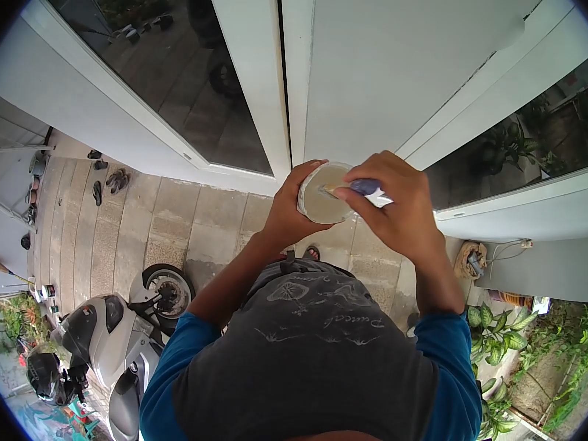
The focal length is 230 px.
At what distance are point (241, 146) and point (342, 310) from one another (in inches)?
59.79

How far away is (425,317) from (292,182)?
33.4 centimetres

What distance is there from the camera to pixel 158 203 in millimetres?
1552

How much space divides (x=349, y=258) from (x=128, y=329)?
4.724 feet

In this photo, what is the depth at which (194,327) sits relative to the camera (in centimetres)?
32.5

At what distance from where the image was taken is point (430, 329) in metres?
0.304

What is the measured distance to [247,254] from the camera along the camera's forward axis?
0.381 metres

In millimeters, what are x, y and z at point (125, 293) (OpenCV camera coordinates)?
(-1507, 650, 1523)

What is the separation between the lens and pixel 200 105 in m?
1.577

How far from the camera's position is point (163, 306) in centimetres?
117.0

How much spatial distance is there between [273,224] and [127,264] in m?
1.815

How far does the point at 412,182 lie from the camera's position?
0.190 metres

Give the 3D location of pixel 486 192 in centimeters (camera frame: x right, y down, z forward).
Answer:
(179.8, -26.3, 153.2)

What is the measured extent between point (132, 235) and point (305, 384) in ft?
6.356

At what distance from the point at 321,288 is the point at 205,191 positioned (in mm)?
1448

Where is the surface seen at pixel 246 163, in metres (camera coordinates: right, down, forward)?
(-0.352, -0.419, 1.596)

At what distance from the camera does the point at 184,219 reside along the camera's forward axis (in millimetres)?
1559

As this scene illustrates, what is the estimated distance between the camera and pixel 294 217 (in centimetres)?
33.7
